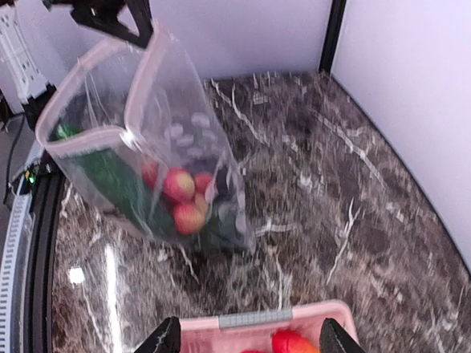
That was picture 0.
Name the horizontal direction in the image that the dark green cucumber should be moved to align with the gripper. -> right
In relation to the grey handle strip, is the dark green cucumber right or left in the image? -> left
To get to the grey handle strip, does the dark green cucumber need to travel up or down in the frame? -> down
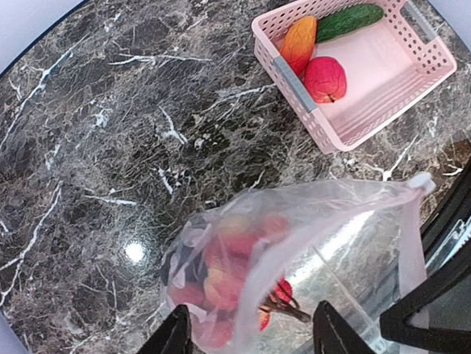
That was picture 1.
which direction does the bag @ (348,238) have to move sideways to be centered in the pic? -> left
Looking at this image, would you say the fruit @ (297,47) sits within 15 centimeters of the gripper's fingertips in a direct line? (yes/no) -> No.
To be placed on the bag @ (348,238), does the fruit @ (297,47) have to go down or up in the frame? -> down
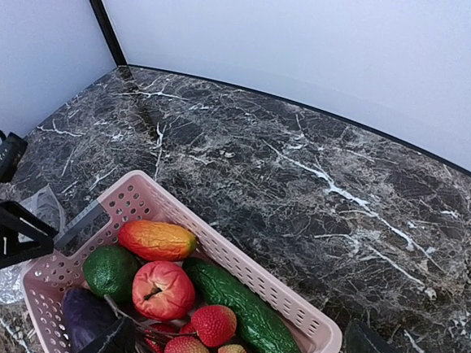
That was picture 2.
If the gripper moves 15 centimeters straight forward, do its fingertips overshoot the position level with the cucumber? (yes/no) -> Yes.
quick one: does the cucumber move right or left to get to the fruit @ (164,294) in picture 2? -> left
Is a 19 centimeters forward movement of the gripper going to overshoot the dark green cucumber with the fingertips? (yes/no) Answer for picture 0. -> Yes.
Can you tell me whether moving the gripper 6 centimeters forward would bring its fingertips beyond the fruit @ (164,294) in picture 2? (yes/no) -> No.
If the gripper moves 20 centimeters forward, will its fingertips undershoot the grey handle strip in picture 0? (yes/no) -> No.
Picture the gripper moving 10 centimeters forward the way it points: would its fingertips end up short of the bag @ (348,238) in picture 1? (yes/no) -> Yes.
